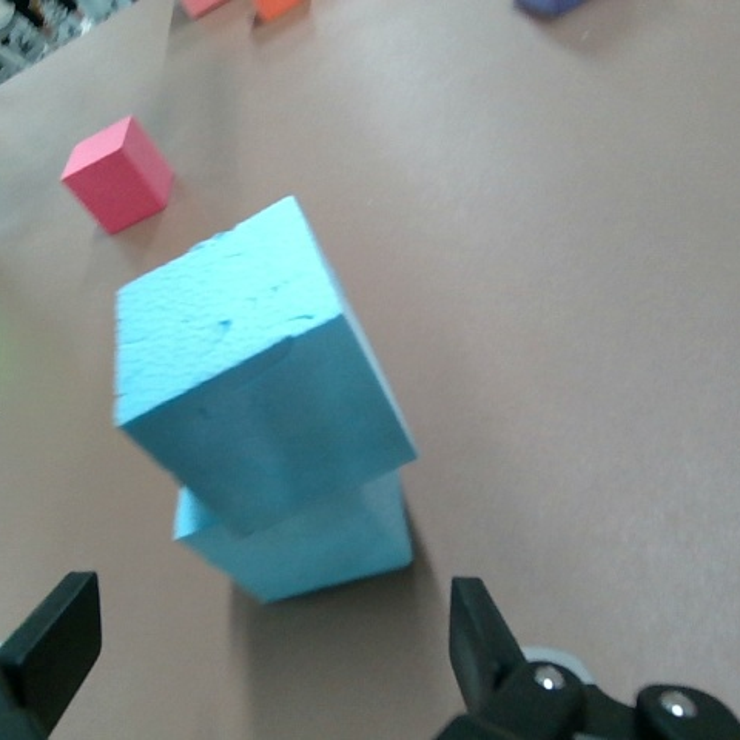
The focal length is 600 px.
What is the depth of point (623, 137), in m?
0.310
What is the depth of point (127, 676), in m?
0.236
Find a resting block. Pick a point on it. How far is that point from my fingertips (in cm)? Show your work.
Where the fingertips would meet: pixel (280, 589), depth: about 16.4 cm
Resting block: pixel (252, 386), depth: about 13.7 cm
Forward = object depth - fingertip depth = 13.7 - 16.4 = -2.7 cm
Right of the fingertips: about -0.5 cm
Down from the fingertips: about -5.7 cm
Total distance = sqrt(forward^2 + right^2 + down^2) = sqrt((-2.7)^2 + (-0.5)^2 + (-5.7)^2) = 6.3 cm
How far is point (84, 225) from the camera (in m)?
0.546
